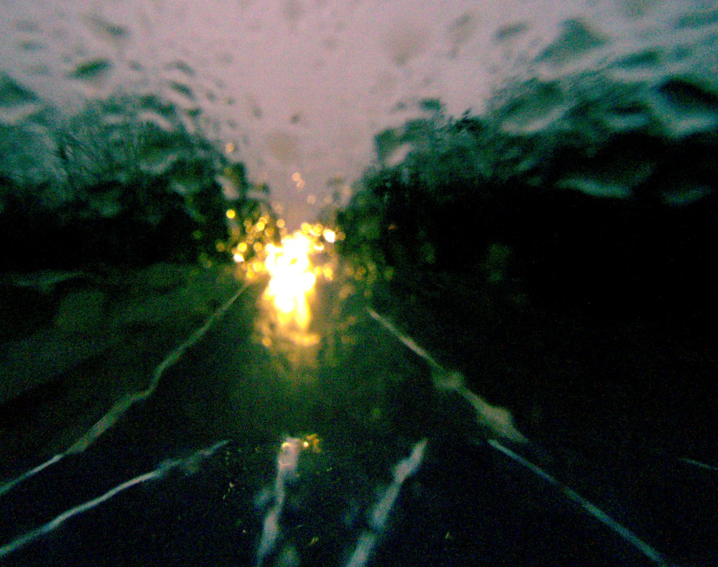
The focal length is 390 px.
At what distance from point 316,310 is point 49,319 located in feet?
21.2

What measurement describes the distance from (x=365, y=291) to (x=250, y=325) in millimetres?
5619

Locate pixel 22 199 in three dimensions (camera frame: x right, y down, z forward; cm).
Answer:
(-5536, -1340, 5443)

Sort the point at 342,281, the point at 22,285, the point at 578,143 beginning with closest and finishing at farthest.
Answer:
the point at 342,281 < the point at 22,285 < the point at 578,143

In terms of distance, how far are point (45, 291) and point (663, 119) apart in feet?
116

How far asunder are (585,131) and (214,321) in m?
26.8

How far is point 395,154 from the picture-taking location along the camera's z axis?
1701 inches

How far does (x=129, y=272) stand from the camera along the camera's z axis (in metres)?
22.9

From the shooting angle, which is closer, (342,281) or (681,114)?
(342,281)

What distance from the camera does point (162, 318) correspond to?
886cm

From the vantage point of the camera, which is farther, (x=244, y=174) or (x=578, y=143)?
(x=244, y=174)

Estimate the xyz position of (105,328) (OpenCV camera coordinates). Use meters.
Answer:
(-5.56, 1.02, 7.81)

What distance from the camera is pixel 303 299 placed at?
36.1 ft

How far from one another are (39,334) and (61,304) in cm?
448

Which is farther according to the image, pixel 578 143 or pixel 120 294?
pixel 578 143

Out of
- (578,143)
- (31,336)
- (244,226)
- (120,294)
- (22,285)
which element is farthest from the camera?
(244,226)

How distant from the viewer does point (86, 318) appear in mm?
8611

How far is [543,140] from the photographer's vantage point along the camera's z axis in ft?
91.5

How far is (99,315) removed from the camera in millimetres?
9127

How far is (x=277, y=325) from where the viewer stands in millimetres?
7526

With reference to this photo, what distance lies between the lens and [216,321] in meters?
8.19

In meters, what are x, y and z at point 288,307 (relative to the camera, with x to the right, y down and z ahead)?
(-1.92, 0.63, 10.10)

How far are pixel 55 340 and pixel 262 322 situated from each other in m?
4.10
